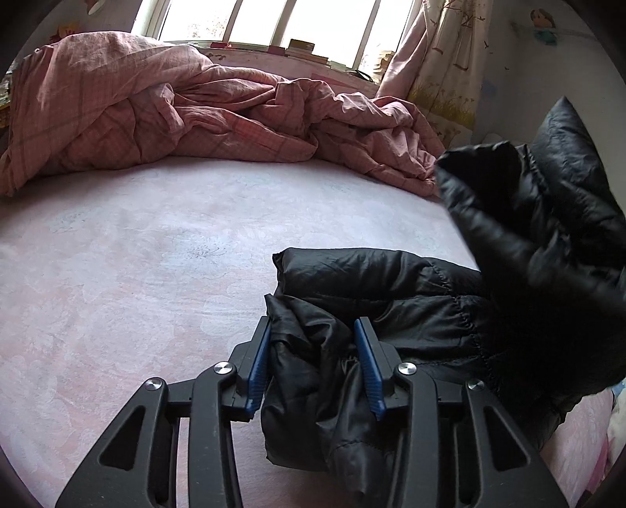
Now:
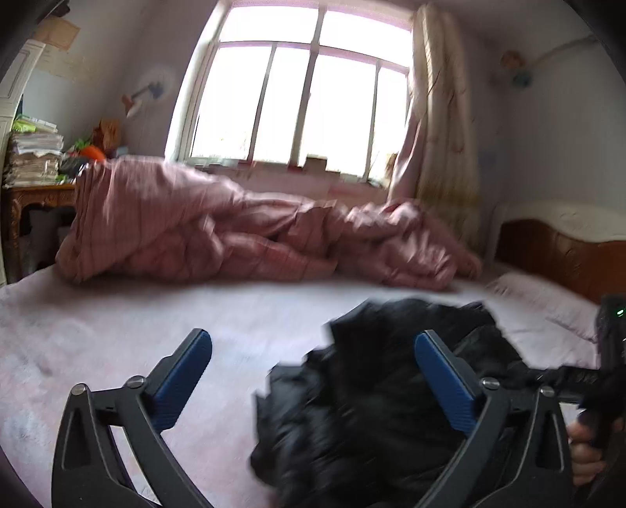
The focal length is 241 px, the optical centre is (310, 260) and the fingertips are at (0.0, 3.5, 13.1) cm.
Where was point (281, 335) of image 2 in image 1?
[250, 221]
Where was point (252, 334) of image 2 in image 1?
[212, 220]
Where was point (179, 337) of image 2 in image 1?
[114, 234]
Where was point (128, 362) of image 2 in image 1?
[49, 284]
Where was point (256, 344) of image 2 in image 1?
[215, 234]
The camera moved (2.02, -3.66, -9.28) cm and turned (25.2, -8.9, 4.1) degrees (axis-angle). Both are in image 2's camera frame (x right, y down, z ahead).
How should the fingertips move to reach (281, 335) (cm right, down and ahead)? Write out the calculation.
Same point in image 1: (250, 221)
Lens distortion: small
Without the rotation = (250, 221) rotated by (-25.2, 8.9, -4.1) degrees = (289, 332)
Disparity in x = 289 - 281 = 8 px, too small to triangulate
Depth ~ 35.9 cm
Right of the camera ~ -4.4 cm
Down from the camera ~ 11.6 cm
From the fingertips = (right, down, depth) - fingertips = (-4.4, 11.6, 35.9) - (0.0, 3.5, 13.1) = (-4.4, 8.1, 22.8) cm
Between the fingers? no
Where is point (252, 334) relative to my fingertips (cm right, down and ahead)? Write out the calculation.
Same point in image 1: (212, 220)
Lens distortion: small
Without the rotation = (212, 220) rotated by (-25.2, 8.9, -4.1) degrees = (253, 333)
Disparity in x = 253 - 252 = 1 px, too small to triangulate
Depth ~ 34.5 cm
Right of the camera ~ -8.7 cm
Down from the camera ~ 11.1 cm
From the fingertips = (right, down, depth) - fingertips = (-8.7, 11.1, 34.5) - (0.0, 3.5, 13.1) = (-8.7, 7.6, 21.4) cm
Between the fingers? no
